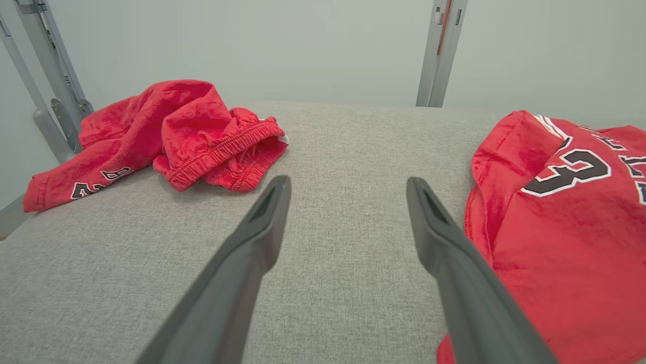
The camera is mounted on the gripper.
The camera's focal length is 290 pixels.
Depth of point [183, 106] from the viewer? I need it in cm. 28.0 cm
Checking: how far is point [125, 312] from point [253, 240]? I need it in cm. 18.3 cm
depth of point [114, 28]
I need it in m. 0.737 m
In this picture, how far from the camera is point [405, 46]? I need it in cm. 69.9 cm
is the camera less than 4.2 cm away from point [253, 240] no
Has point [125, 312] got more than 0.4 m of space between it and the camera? no
